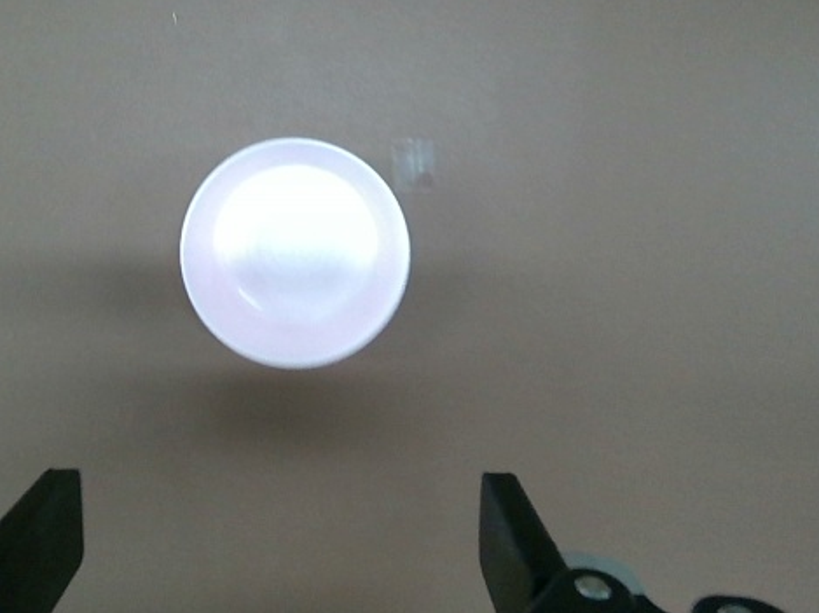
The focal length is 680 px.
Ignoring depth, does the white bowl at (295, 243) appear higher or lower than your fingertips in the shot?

higher

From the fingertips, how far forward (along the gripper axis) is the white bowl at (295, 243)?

roughly 232 millimetres

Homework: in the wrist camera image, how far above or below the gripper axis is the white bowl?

up 34 millimetres

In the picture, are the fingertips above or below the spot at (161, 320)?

below

